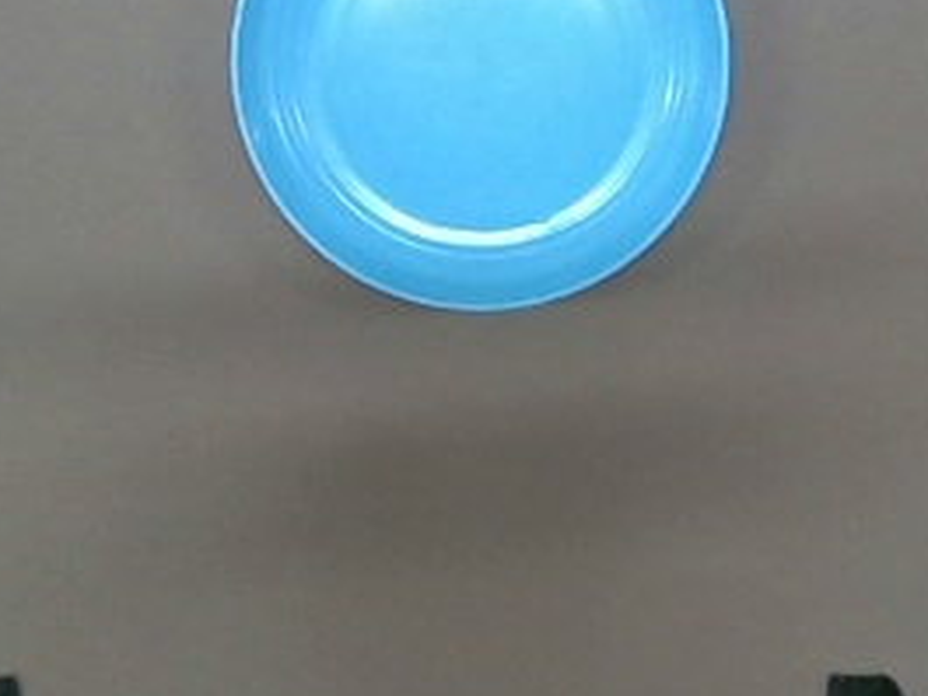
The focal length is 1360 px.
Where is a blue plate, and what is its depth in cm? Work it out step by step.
Pixel: (478, 36)
Opposite edges: (232, 62), (726, 62)
Span in the image = 726 - 232 = 494 px
Real span ≈ 19.6 cm
Distance = focal length * real span / span in the image = 1360 * 19.6 / 494 = 54.0 cm
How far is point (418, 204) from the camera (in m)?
0.561
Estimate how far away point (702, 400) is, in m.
0.583
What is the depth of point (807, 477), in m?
0.588
